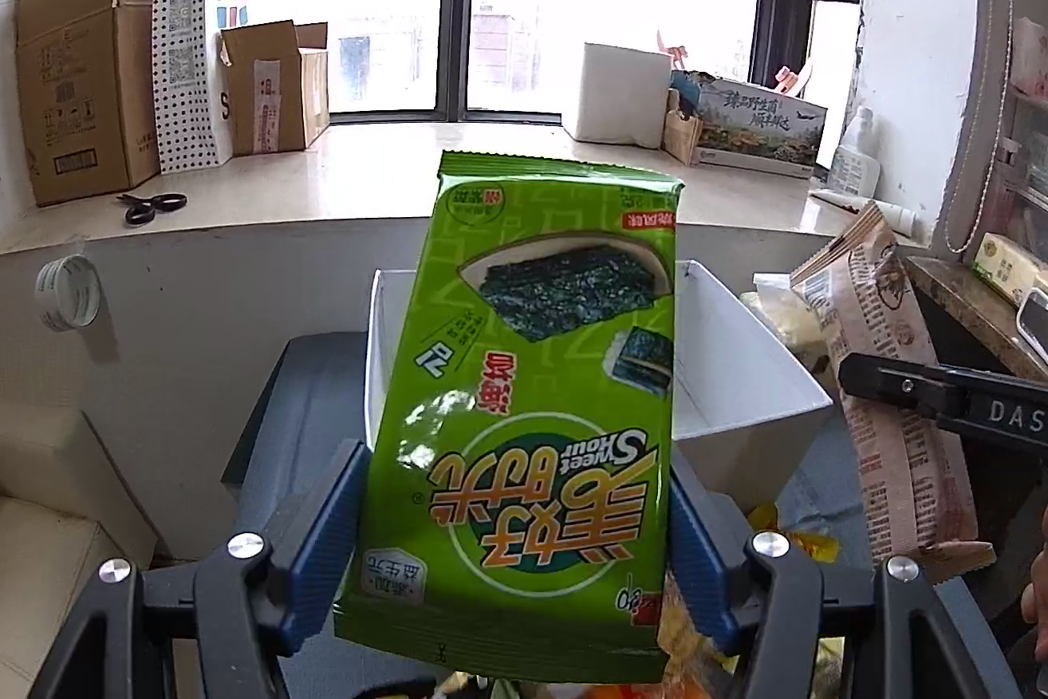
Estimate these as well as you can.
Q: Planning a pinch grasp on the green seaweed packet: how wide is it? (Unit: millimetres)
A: 67
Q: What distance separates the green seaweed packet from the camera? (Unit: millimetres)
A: 110
